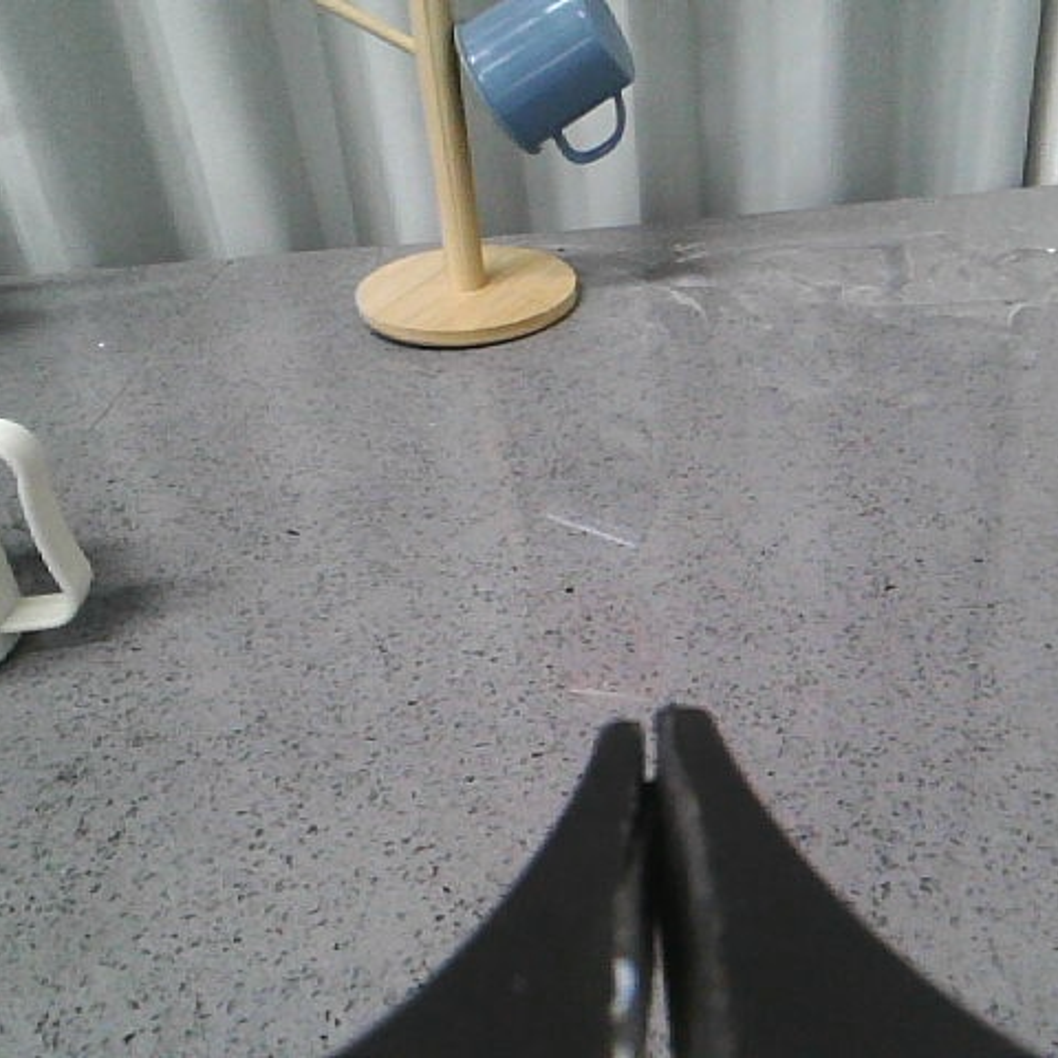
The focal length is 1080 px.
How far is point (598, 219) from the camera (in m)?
0.759
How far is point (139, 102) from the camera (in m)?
0.702
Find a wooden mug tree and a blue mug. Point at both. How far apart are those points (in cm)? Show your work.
Wooden mug tree: at (472, 292), depth: about 61.7 cm
Blue mug: at (543, 60), depth: about 52.3 cm
Difference in the image plane: about 10.4 cm
Depth difference = 61.7 - 52.3 = 9.4 cm
Straight-line distance = sqrt(difference in the image plane^2 + depth difference^2) = sqrt(10.4^2 + 9.4^2) = 14.0 cm
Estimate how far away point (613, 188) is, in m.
0.749
